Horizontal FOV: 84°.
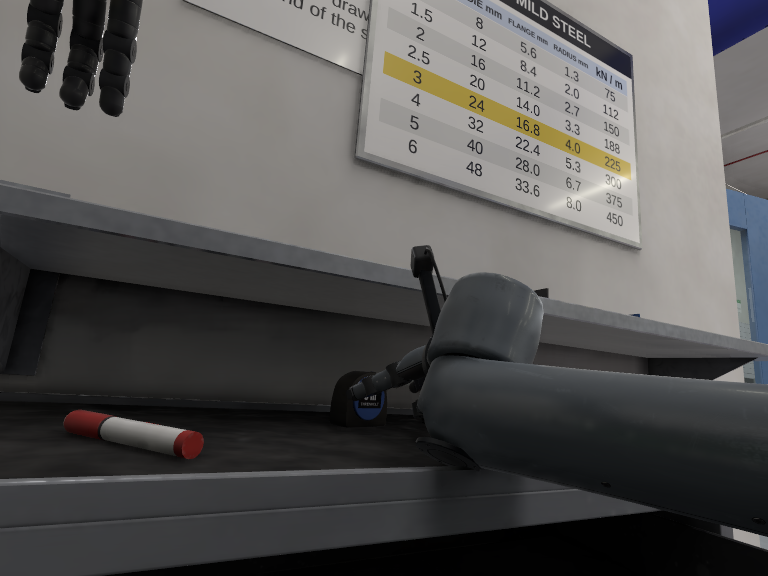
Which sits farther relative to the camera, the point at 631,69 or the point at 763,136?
the point at 763,136

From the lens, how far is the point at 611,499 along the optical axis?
0.321 metres

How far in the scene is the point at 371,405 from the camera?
52.8 cm

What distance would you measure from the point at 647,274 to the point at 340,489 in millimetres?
1235

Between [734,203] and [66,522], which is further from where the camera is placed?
[734,203]

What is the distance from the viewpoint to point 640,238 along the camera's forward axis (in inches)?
46.44

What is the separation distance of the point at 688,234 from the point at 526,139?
701 millimetres

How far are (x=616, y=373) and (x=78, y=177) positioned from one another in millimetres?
693

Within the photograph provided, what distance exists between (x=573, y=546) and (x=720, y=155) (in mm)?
1601

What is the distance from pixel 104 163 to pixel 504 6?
0.979m

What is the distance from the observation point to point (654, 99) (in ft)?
4.423

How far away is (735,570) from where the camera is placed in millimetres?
352

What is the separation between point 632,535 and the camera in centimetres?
42.8

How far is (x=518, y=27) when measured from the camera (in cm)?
107.0

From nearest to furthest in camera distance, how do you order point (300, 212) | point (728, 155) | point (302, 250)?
point (302, 250), point (300, 212), point (728, 155)

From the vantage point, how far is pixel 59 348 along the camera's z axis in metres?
0.557

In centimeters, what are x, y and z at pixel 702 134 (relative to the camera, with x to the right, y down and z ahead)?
(109.3, -52.7, 146.1)

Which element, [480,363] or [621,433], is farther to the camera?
[480,363]

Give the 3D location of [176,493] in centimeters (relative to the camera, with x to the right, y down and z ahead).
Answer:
(-9.4, 9.3, 19.2)

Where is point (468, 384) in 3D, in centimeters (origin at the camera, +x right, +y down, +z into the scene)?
(5.1, 5.8, 25.6)

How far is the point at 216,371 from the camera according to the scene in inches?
25.22

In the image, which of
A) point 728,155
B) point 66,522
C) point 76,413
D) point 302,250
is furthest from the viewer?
point 728,155

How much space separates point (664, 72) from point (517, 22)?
677mm
